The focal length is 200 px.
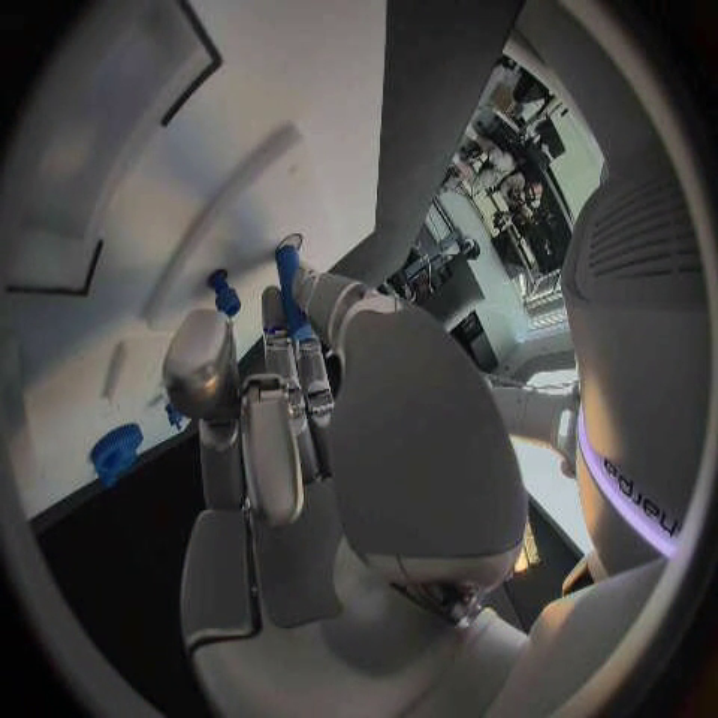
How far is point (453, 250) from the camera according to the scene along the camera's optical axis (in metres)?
1.322

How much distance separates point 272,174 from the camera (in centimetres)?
7.3

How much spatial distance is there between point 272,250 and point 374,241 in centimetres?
18.1

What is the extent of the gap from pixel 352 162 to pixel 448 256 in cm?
152.8

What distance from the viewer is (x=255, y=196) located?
2.98 inches

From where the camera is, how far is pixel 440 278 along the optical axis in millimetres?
1414

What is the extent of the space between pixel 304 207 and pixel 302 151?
3.4 centimetres

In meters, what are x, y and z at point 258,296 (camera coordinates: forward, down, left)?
(0.153, -0.041, 0.079)

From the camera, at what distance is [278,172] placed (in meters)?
0.075

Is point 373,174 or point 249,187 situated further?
point 373,174

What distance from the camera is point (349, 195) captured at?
0.131 meters

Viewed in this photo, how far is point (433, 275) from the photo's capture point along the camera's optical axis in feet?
4.654

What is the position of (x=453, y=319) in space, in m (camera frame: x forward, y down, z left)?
(1.435, -0.240, -0.772)

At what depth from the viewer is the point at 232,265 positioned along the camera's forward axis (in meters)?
0.100

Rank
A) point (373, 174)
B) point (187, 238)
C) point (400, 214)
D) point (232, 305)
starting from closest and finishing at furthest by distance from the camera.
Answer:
point (187, 238) < point (232, 305) < point (373, 174) < point (400, 214)

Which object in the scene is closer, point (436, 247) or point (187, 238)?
point (187, 238)

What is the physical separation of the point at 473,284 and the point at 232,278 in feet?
5.275
